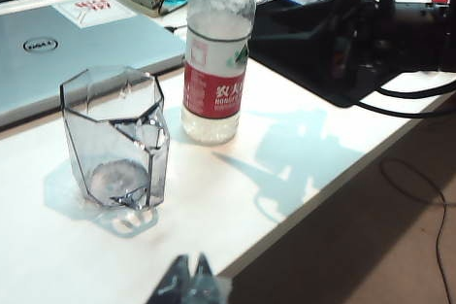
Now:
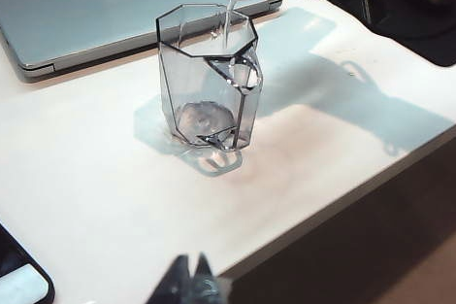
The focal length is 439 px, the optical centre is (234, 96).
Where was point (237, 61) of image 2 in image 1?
[143, 122]
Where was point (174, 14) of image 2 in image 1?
[79, 78]
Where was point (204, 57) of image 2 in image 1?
[109, 121]
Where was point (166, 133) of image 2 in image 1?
[78, 197]
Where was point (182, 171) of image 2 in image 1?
[96, 235]
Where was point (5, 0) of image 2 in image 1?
out of view
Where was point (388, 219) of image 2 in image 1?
[320, 252]
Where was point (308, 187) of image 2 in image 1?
[223, 237]
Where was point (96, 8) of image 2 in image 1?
[2, 72]
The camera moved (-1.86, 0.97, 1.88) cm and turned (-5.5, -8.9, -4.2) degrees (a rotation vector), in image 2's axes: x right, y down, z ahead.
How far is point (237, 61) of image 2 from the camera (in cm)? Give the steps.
Same point in image 1: (143, 122)
Lens distortion: small
Without the rotation = (143, 122) rotated by (5.5, 8.9, 4.2) degrees = (212, 76)
Disparity in x = 212 - 237 = -25 px
Pixels from centre = 212 - 234 = -22 px
Depth = (focal length · move right - pixels from centre · move ahead) / disparity = (439 · (-1.86) - (-22) · 1.88) / (-25) = (-816.54 - (-41.36)) / (-25) = -775.18 / (-25) = 31.0 cm
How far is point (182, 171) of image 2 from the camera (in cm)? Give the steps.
Same point in image 1: (96, 235)
Lens distortion: small
Without the rotation = (96, 235) rotated by (5.5, 8.9, 4.2) degrees = (163, 178)
Disparity in x = 163 - 182 = -19 px
Pixels from centre = 163 - 234 = -71 px
Depth = (focal length · move right - pixels from centre · move ahead) / disparity = (439 · (-1.86) - (-71) · 1.88) / (-19) = (-816.54 - (-133.48)) / (-19) = -683.06 / (-19) = 36.0 cm
